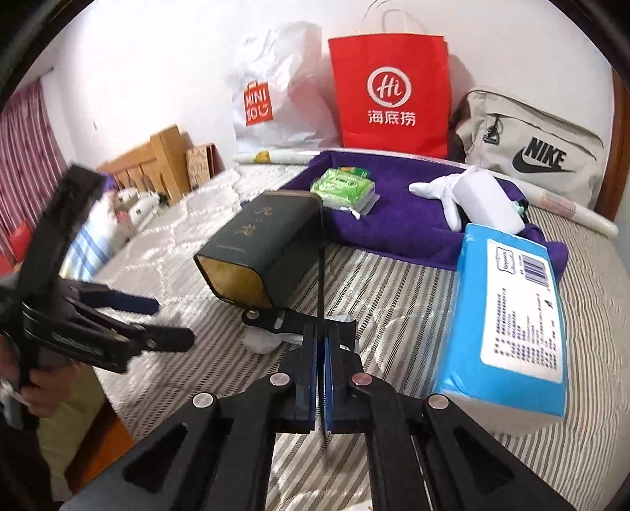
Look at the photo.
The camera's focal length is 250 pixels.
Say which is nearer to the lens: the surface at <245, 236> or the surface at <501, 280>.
The surface at <501, 280>.
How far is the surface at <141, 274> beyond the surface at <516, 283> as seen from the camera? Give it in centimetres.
~17.2 cm.
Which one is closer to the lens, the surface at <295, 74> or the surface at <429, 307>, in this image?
The surface at <429, 307>.
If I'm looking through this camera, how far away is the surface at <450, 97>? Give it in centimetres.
~33.7 cm.
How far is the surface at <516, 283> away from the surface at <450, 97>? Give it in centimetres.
~39.6 cm.
